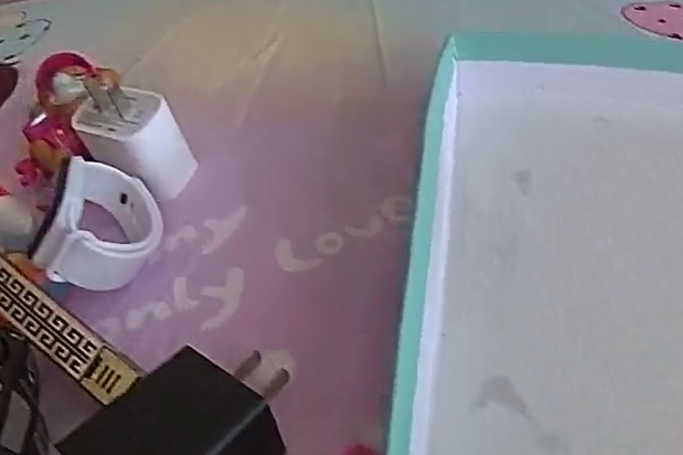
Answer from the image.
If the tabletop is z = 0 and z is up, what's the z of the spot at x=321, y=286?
It's 0.000m up.
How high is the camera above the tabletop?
The camera is at 0.175m.
